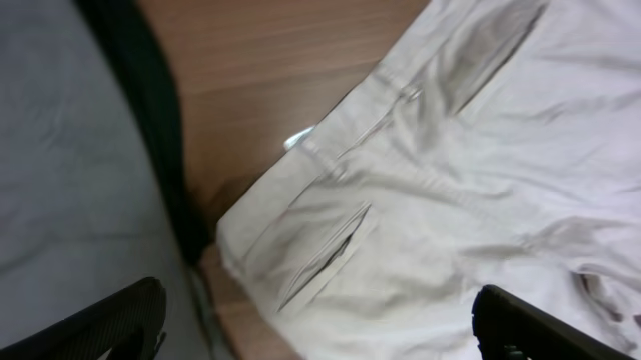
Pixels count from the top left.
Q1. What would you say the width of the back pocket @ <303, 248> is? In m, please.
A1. 0.083 meters

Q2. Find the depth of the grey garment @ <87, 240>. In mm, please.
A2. 281 millimeters

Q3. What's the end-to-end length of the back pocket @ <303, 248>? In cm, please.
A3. 12.8 centimeters

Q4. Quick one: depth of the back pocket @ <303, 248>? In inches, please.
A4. 13.3 inches

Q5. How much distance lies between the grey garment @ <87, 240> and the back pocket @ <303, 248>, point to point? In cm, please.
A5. 19.5 centimeters

